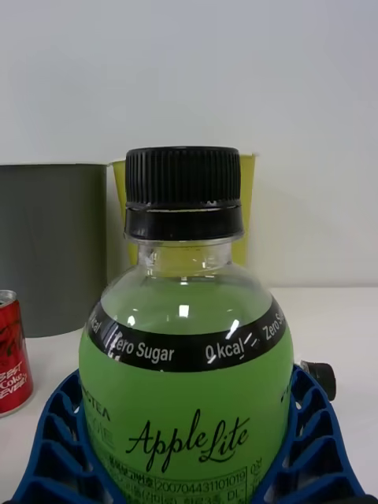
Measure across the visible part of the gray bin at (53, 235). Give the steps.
Actual span ~ 22.5 cm
Opposite edges: (53, 164), (53, 334)
Span in the image = 334 - 164 = 170 px
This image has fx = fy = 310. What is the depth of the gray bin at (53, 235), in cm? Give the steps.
Depth = focal length * actual span / span in the image = 310 * 22.5 / 170 = 41.0 cm
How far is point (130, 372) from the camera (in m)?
0.085
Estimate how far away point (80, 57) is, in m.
0.484
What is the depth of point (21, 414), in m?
0.279
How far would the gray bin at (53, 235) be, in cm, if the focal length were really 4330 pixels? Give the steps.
Depth = focal length * actual span / span in the image = 4330 * 22.5 / 170 = 573.1 cm
